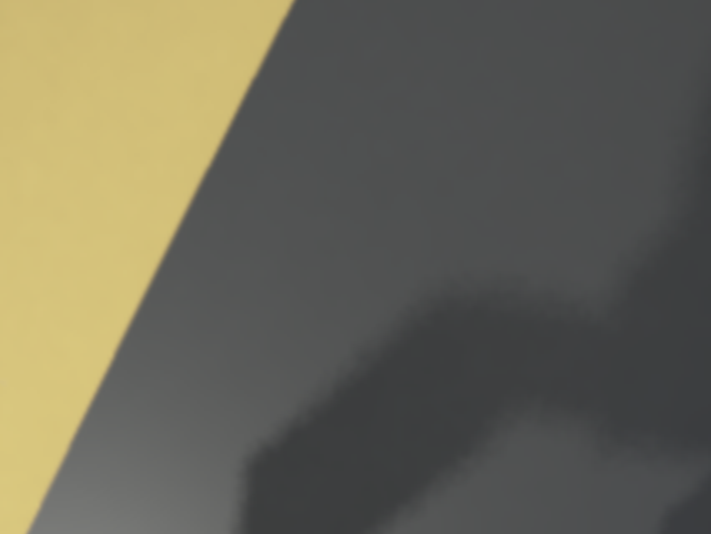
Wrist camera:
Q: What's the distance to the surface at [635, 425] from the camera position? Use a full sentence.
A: The surface at [635, 425] sits 136 millimetres from the camera.
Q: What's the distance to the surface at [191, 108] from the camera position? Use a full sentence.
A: The surface at [191, 108] sits 130 millimetres from the camera.
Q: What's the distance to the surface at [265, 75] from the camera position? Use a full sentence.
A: The surface at [265, 75] sits 129 millimetres from the camera.
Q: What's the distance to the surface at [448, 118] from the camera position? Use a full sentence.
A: The surface at [448, 118] sits 132 millimetres from the camera.
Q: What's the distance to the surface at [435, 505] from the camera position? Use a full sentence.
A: The surface at [435, 505] sits 131 millimetres from the camera.
